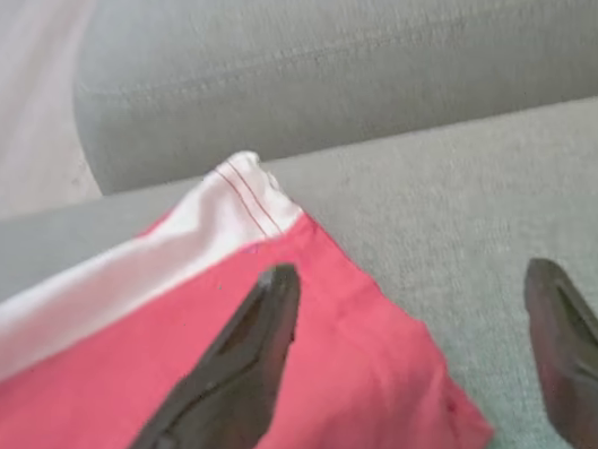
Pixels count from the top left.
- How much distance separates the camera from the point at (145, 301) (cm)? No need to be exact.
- approximately 19 cm
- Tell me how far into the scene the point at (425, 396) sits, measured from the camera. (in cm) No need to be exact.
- approximately 14 cm
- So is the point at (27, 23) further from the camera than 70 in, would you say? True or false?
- false
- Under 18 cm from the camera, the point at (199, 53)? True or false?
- false
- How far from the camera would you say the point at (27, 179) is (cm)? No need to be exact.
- approximately 100 cm
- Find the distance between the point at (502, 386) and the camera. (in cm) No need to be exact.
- approximately 15 cm
